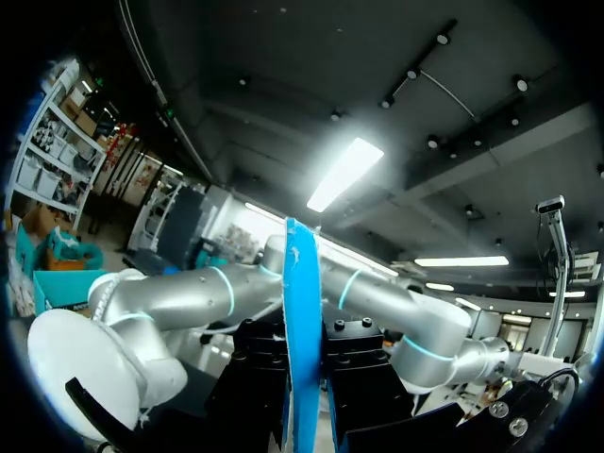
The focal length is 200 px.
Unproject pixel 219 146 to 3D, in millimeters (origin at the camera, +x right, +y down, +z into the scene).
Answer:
(-1805, -1743, 3532)

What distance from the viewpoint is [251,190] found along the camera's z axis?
14.706ft

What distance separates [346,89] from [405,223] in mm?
2521

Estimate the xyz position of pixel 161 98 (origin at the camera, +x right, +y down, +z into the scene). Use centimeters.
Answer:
(-243.5, -222.7, 207.5)

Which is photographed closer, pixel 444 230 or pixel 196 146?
pixel 444 230

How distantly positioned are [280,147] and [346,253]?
9.475 ft

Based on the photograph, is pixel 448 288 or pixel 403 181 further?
pixel 448 288

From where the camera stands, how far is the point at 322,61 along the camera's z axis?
140.6 cm

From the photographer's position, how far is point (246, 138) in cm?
306.4

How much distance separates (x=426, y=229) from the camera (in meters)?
3.151

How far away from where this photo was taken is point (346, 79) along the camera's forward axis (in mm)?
1526

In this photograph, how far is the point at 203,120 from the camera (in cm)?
277.5

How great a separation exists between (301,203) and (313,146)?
2064mm

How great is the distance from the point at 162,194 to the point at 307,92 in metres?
3.655

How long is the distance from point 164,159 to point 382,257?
5.776 meters

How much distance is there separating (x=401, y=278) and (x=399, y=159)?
3540 mm

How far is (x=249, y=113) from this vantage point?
2469 millimetres

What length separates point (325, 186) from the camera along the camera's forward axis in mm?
2587

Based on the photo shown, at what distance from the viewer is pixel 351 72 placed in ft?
4.634

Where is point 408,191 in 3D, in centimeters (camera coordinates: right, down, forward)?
(130.0, -53.1, 232.3)

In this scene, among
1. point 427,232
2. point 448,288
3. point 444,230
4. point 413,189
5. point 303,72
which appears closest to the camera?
point 303,72

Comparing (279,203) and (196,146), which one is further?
(279,203)

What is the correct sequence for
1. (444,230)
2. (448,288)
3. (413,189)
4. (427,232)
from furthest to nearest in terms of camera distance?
(448,288) → (427,232) → (444,230) → (413,189)
